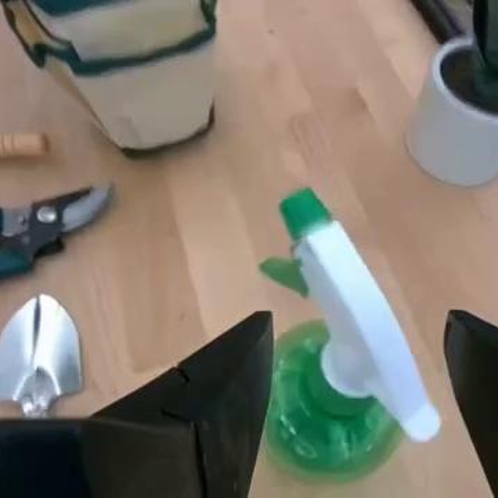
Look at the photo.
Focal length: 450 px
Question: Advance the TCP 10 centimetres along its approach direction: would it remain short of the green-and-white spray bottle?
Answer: nope

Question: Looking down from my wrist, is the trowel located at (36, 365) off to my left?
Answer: yep

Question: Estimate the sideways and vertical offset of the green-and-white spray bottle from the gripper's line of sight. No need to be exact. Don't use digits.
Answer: left by one centimetre, down by nine centimetres

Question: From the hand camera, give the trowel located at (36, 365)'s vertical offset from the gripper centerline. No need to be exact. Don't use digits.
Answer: down by ten centimetres

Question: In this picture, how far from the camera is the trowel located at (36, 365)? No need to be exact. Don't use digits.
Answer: twenty-six centimetres

